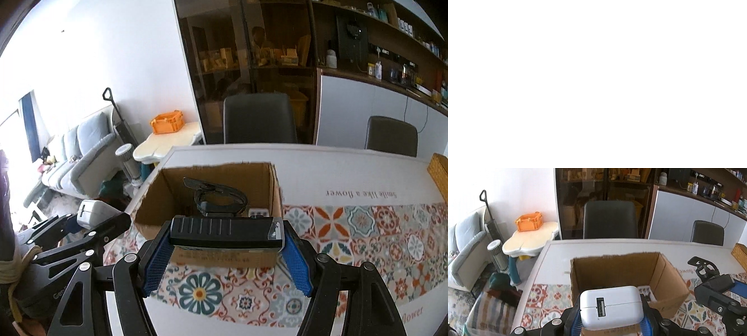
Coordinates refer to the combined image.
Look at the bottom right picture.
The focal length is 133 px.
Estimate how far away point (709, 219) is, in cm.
106.5
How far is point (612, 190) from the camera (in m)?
1.092
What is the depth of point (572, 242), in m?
0.641
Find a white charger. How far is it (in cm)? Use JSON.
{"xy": [611, 306], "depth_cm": 8.6}
